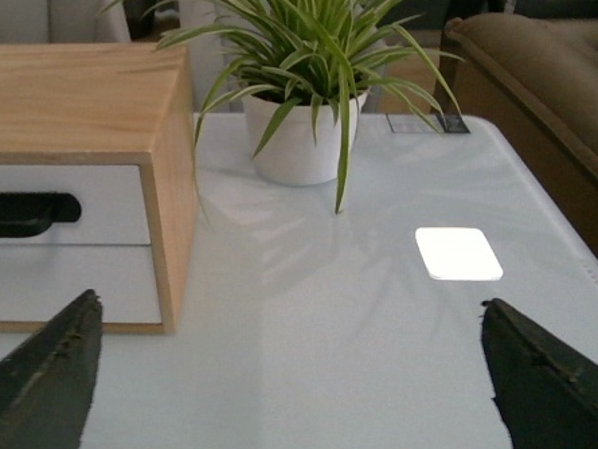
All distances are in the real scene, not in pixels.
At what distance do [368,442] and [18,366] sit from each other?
434 mm

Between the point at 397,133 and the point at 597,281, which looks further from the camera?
the point at 397,133

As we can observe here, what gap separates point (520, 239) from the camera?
0.706 metres

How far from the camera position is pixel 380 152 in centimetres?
88.3

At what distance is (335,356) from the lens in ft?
1.759

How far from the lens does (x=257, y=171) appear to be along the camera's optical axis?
2.604 ft

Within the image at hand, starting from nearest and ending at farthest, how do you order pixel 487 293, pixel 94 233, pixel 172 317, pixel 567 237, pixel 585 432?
pixel 585 432 → pixel 94 233 → pixel 172 317 → pixel 487 293 → pixel 567 237

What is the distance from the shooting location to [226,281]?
0.611 metres

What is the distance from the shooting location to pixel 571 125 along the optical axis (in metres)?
1.180

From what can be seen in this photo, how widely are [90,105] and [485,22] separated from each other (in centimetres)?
143.3

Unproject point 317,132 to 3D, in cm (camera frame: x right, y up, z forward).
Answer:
(2.3, 11.9, 69.1)

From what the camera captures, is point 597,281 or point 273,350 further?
point 597,281

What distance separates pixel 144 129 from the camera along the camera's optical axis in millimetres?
433

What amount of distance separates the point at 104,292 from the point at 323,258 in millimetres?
268

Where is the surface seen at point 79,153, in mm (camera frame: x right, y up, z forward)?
(-172, 55, 403)

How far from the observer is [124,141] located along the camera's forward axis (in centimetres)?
41.5

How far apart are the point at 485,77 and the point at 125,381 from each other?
1.375 m

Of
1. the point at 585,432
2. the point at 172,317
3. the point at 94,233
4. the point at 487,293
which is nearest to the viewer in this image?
the point at 585,432

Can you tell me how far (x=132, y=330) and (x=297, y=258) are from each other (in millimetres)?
216

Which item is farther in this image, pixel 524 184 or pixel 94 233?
pixel 524 184

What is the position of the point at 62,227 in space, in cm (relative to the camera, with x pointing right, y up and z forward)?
(-20.2, -0.3, 44.0)

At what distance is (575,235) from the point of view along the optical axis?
28.44 inches

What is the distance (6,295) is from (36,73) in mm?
234
